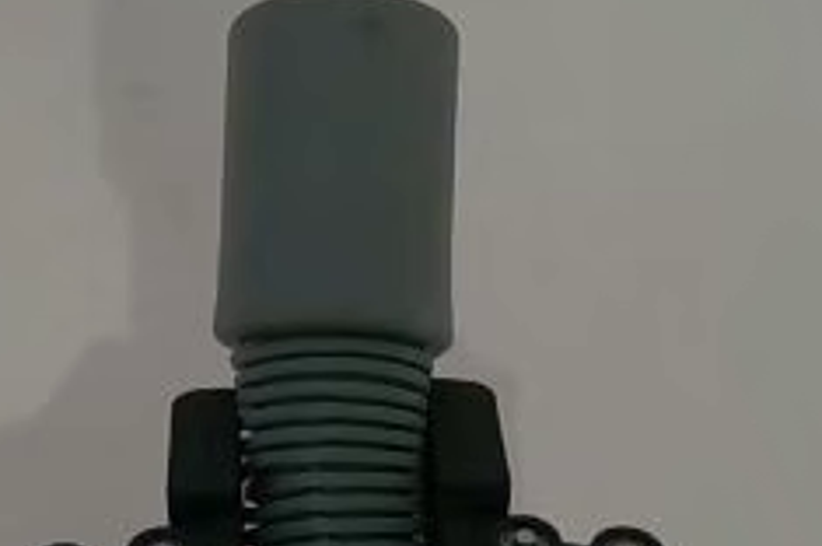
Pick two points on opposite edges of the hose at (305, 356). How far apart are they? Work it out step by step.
Actual size ≈ 2.4 cm
Endpoints: (232, 356), (431, 357)
Size in pixels = √((431 − 232)² + (357 − 356)²) = 199 px
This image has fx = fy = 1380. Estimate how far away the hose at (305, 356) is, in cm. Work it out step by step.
Distance from the camera = focal length × actual size / size in pixels = 1380 × 2.4 / 199 = 16.6 cm
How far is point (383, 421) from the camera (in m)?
0.160
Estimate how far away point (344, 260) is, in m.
0.160
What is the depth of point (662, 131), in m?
0.290
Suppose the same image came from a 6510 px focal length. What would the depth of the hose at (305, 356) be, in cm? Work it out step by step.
Distance from the camera = focal length × actual size / size in pixels = 6510 × 2.4 / 199 = 78.5 cm
